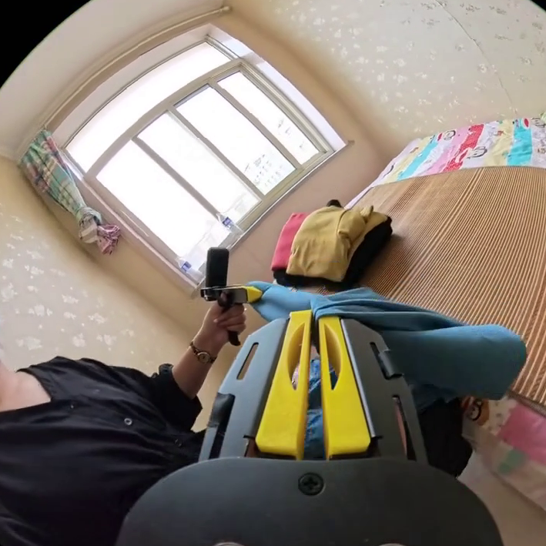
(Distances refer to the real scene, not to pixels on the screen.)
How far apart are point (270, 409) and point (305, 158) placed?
226.8 centimetres

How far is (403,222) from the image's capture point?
73.2cm

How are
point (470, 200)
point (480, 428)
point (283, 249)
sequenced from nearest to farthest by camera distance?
1. point (480, 428)
2. point (470, 200)
3. point (283, 249)

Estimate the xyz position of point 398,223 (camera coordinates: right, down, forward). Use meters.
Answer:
(0.486, -0.217, 0.763)

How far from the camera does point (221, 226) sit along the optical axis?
180.2 centimetres

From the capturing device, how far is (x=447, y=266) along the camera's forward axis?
0.429 metres

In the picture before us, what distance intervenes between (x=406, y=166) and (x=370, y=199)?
1.291 ft

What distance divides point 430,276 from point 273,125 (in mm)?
2057

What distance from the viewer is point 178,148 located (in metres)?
1.681

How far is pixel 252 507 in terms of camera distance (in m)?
0.030

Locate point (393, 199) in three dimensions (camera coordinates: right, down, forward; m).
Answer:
(0.574, -0.391, 0.949)

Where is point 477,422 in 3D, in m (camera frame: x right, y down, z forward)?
(0.334, 0.230, 0.184)

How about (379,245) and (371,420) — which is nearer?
(371,420)

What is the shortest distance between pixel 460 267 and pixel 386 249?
0.307m

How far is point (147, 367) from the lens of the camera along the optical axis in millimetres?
928

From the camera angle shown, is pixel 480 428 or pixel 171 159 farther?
pixel 171 159

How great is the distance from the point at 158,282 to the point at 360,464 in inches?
69.94

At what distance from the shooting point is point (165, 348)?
47.74 inches

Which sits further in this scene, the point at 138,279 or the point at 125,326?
the point at 138,279

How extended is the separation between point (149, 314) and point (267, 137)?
1.779m

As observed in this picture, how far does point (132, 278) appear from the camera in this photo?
1499 mm

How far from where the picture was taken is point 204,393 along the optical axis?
3.666 ft

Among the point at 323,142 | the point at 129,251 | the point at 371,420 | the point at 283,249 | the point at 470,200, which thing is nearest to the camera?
the point at 371,420
